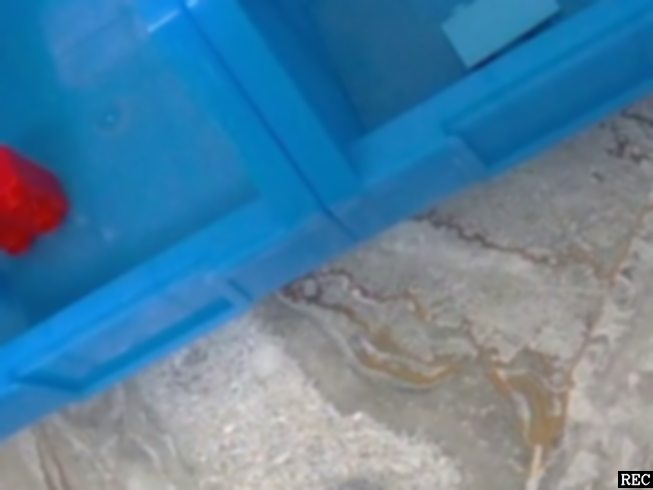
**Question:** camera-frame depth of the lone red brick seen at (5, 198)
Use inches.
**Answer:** Close to 12.8 inches.

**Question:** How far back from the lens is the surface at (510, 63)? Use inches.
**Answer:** About 9.4 inches.

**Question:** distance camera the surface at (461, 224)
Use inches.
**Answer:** That's 11.4 inches.

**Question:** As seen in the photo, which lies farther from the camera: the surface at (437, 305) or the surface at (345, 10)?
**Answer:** I'd go with the surface at (345, 10).

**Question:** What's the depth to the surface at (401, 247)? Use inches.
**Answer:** Maybe 11.6 inches.

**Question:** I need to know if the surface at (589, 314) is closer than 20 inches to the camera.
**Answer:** Yep

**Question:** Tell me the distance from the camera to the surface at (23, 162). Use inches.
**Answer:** 13.2 inches, roughly.

